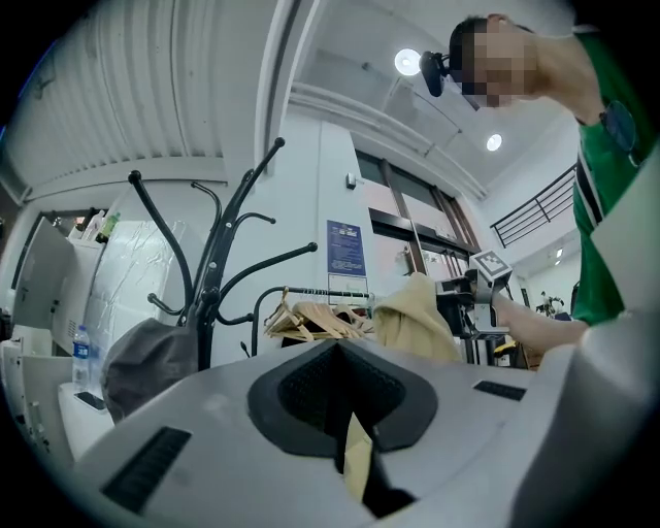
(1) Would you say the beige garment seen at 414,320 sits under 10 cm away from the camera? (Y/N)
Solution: N
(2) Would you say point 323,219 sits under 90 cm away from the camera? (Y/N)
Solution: N
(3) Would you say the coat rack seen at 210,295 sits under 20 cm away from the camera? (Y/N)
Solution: Y
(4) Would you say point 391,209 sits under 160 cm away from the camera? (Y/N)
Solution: N
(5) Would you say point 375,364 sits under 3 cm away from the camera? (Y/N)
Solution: N
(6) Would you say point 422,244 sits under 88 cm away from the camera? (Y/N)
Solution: N
